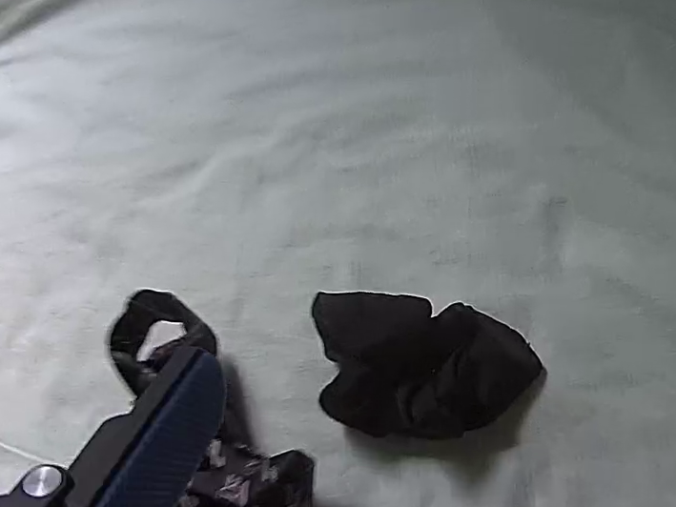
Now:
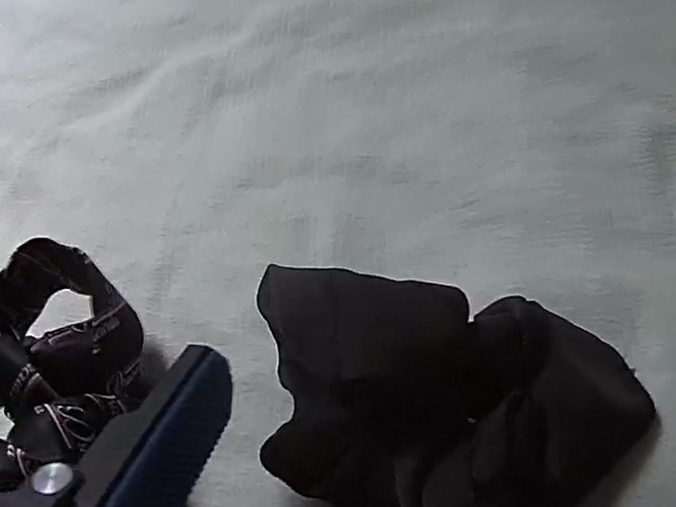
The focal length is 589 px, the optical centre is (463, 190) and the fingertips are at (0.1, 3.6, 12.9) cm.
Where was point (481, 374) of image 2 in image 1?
[439, 344]
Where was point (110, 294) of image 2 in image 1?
[194, 320]
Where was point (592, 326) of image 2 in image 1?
[504, 319]
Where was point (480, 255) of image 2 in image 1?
[442, 282]
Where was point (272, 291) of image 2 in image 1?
[322, 308]
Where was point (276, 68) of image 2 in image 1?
[301, 162]
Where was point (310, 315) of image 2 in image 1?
[347, 319]
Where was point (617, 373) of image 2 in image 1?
[519, 344]
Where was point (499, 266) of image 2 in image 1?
[453, 288]
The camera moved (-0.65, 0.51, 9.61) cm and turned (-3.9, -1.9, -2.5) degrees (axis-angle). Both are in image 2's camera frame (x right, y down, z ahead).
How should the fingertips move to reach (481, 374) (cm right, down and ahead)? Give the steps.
Same point in image 1: (439, 344)
Lens distortion: small
Without the rotation = (439, 344) rotated by (3.9, 1.9, 2.5) degrees = (453, 301)
Disparity in y = 301 - 374 = -73 px
Pixels from centre = 301 - 190 = 111 px
Depth = (focal length * move down - pixels from centre * move ahead) / disparity = (589 * 0.51 - 111 * 9.61) / (-73) = (300.39 - 1066.71) / (-73) = -766.32 / (-73) = 10.5 cm
Right of the camera = (x - centre x) * depth / focal length = (481 - 463) * 10.5 / 589 = 0.3 cm
Down from the camera = (y - centre y) * depth / focal length = (374 - 190) * 10.5 / 589 = 3.3 cm
Offset = (right, down, depth) - fingertips = (0.3, 3.3, 10.5) - (0.1, 3.6, 12.9) = (0.2, -0.3, -2.4) cm
Between the fingers? yes
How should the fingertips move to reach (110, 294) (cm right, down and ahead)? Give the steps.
Same point in image 1: (194, 320)
Lens distortion: too large to triangulate
Depth ~ 12.9 cm
Right of the camera ~ -9.0 cm
Down from the camera ~ 2.6 cm
Offset = (right, down, depth) - fingertips = (-9.0, 2.6, 12.9) - (0.1, 3.6, 12.9) = (-9.1, -1.0, 0.0) cm
Between the fingers? no
